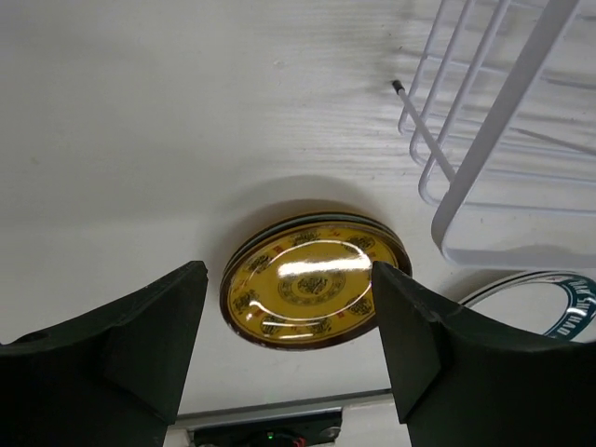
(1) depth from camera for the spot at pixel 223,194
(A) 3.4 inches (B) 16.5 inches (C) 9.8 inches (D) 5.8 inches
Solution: C
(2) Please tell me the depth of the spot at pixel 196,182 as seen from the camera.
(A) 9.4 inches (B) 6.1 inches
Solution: A
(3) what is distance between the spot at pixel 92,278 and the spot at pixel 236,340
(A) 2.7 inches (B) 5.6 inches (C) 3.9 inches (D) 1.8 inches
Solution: B
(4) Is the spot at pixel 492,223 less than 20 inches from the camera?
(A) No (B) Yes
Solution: B
